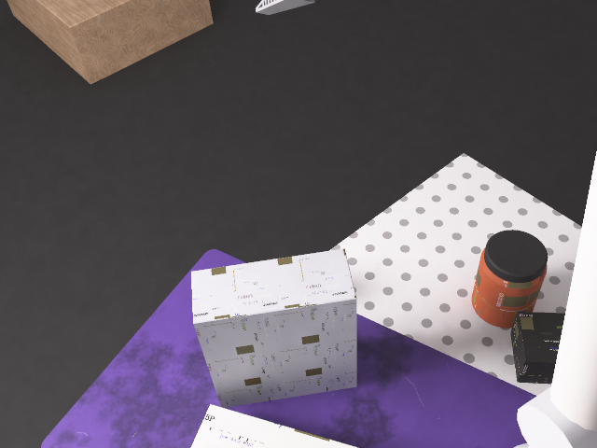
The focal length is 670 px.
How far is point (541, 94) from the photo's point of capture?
2380 mm

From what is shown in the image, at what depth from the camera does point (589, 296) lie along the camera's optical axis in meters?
0.42

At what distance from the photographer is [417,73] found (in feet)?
8.23

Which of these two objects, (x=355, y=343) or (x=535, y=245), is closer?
(x=355, y=343)

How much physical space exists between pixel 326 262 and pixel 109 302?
1383mm

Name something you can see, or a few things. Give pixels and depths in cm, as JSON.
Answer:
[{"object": "box", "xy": [277, 327], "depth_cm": 64.1}, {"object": "jar", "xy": [508, 277], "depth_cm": 72.1}]

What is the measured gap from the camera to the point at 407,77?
2.49 metres

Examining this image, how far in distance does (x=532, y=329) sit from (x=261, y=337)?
0.30 metres

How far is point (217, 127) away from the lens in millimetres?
2378

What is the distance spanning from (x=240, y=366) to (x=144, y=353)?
0.17m

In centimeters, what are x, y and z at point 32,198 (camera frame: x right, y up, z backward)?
(-87.8, 8.5, -220.1)

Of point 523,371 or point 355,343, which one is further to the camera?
point 523,371

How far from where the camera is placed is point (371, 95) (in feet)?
8.00

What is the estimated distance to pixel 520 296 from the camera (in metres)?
0.74

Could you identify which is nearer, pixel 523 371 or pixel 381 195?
pixel 523 371

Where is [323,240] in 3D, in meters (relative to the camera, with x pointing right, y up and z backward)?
(0.074, -0.049, -2.002)

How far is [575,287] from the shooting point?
0.43m

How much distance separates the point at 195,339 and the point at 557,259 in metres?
0.47
